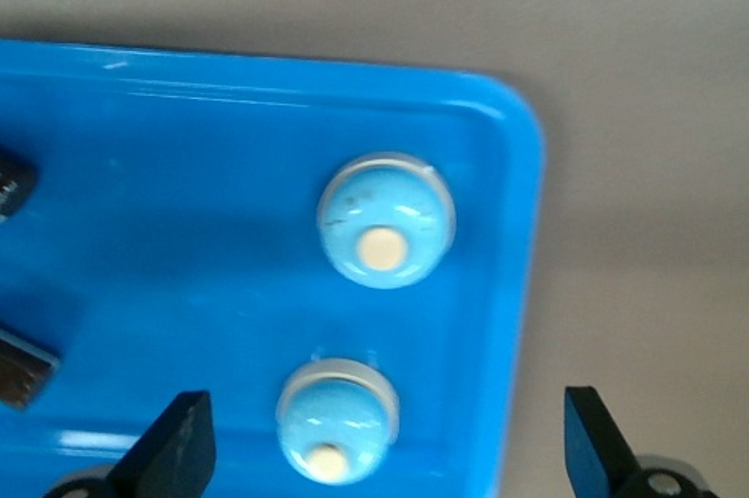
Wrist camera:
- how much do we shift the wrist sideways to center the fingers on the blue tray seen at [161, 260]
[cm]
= 12.5 left
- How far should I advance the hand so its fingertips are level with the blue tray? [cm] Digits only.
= 14.6
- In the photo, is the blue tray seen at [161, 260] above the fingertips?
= yes
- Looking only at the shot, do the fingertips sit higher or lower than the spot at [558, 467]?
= higher
